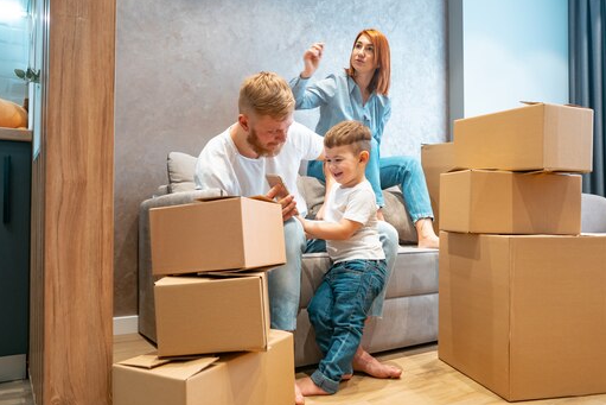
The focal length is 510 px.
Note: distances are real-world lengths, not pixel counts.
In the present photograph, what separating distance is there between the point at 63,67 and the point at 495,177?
114 cm

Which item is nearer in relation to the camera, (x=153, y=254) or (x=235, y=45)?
(x=153, y=254)

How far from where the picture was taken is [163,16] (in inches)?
90.3

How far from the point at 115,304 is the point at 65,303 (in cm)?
118

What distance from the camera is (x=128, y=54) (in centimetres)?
223

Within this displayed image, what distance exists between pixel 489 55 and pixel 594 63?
0.88 metres

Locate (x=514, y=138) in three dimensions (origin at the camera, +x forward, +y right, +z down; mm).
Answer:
(1422, 605, -183)

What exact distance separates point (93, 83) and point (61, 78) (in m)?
0.06

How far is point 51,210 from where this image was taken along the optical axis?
1.07m

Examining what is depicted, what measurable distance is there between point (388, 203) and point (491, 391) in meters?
1.07

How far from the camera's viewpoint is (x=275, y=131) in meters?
1.39

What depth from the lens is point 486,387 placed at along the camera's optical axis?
146cm

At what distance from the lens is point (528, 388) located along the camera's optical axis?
53.6 inches

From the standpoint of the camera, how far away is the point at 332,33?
2.79 meters

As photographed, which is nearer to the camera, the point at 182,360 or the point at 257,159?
the point at 182,360

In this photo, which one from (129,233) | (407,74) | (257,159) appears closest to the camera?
(257,159)

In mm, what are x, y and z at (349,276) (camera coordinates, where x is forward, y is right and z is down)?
(1536, 142, 224)

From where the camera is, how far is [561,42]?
3772mm

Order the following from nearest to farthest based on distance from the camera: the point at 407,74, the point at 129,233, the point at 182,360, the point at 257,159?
the point at 182,360, the point at 257,159, the point at 129,233, the point at 407,74

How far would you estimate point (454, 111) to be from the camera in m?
3.26

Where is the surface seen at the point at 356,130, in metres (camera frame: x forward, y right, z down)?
(1.59, 0.17, -0.23)

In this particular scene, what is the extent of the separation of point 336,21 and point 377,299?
1781 millimetres

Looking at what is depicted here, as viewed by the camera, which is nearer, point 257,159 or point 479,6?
point 257,159
